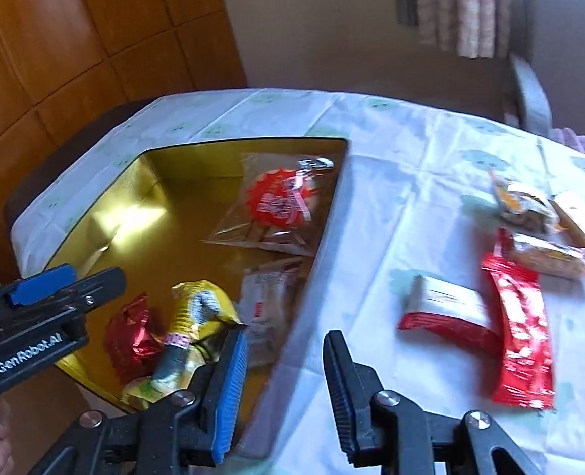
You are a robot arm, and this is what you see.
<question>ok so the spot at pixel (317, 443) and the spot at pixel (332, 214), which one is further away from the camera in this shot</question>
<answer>the spot at pixel (332, 214)</answer>
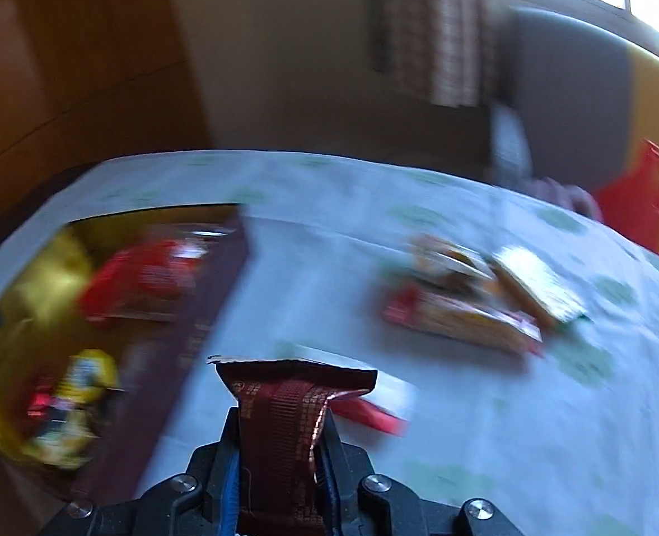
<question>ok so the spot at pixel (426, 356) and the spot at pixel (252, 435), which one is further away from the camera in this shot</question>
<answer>the spot at pixel (426, 356)</answer>
